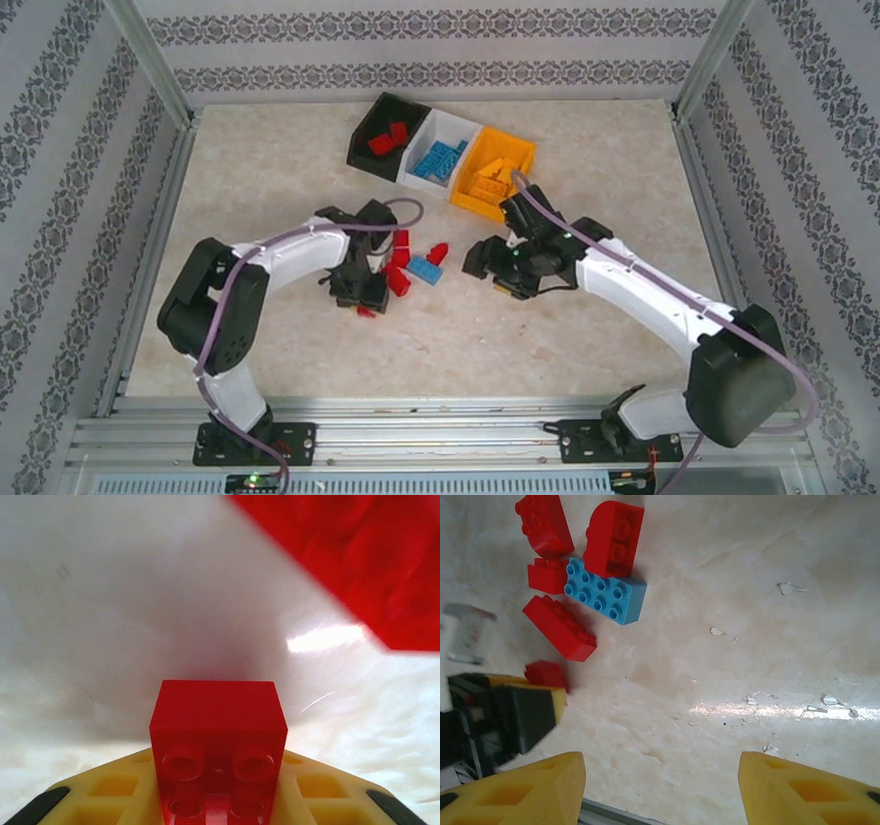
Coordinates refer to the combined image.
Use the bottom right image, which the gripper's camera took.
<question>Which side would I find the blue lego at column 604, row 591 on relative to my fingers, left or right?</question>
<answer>Left</answer>
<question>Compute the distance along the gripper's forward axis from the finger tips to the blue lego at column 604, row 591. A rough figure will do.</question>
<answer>13 centimetres</answer>
